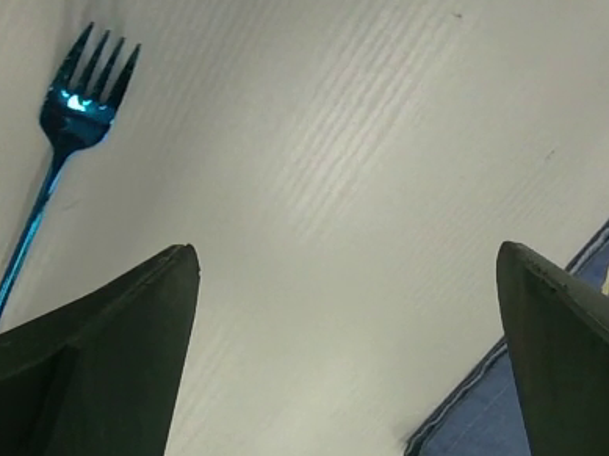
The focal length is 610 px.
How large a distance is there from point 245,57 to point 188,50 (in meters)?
0.02

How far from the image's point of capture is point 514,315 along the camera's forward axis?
13.3 centimetres

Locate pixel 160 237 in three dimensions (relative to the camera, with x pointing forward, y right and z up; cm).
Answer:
(26.2, -6.0, -0.4)

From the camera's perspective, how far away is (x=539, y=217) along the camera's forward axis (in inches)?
11.53

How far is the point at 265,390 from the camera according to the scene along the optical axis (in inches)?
13.01

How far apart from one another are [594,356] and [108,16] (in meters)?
0.18

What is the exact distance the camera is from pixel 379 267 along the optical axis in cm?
29.3

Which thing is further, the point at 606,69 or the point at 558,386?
the point at 606,69

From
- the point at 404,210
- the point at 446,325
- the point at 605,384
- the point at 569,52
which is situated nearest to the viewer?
the point at 605,384

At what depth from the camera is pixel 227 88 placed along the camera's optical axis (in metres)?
0.23

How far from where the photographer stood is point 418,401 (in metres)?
0.36

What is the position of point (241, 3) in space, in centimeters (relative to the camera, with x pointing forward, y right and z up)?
(21.0, -2.2, 7.8)

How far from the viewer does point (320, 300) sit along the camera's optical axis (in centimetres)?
29.9

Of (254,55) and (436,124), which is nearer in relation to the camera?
(254,55)

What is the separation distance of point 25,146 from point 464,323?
227 mm

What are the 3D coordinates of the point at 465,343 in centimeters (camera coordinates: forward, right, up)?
(33.7, 8.9, -6.4)

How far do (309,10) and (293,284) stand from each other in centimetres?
12.9

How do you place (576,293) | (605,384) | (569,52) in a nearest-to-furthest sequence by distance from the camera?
(605,384)
(576,293)
(569,52)

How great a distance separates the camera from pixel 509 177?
27.6 centimetres

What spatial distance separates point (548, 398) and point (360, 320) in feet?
0.66

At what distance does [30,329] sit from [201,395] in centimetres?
23.7

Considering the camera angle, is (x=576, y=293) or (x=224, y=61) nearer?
(x=576, y=293)

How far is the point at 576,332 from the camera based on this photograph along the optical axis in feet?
0.31
